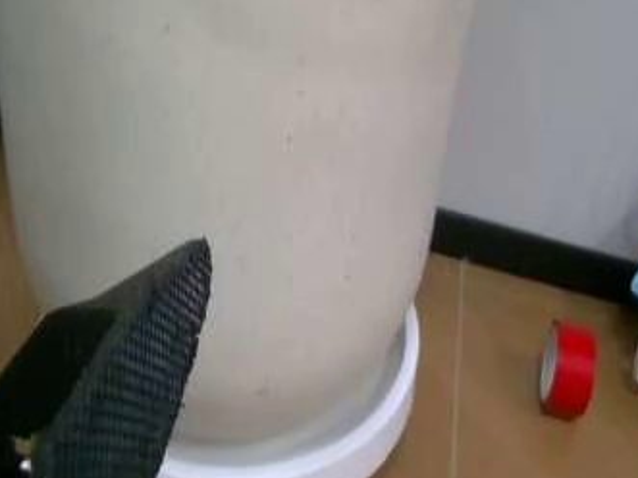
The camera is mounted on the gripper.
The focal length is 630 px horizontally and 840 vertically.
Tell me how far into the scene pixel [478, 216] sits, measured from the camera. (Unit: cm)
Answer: 97.9
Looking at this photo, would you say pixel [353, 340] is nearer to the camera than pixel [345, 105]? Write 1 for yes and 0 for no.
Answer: 0
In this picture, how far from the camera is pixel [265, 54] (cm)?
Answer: 38.7
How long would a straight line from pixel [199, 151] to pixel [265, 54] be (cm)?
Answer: 6.5
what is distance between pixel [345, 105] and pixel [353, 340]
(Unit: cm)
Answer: 16.4
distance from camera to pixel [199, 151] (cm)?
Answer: 41.2
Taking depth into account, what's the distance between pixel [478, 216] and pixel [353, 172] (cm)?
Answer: 58.5
